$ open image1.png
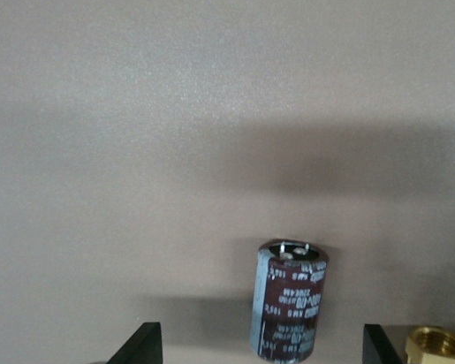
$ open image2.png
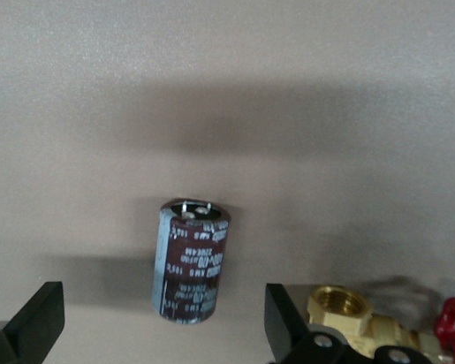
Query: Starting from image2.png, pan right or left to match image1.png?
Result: left
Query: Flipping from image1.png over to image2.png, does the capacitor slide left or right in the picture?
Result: left
